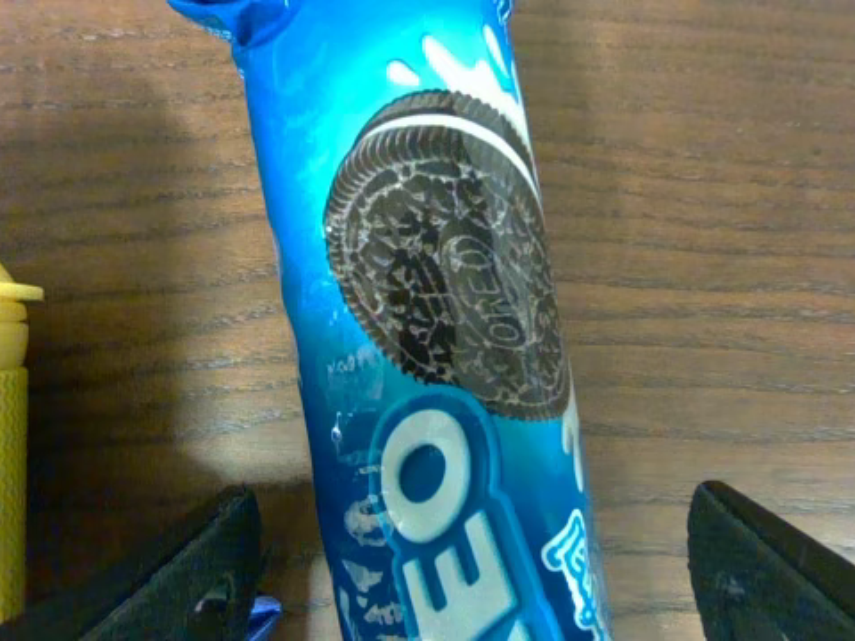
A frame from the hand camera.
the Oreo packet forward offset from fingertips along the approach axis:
0.2 inches
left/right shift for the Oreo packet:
left by 0.4 inches
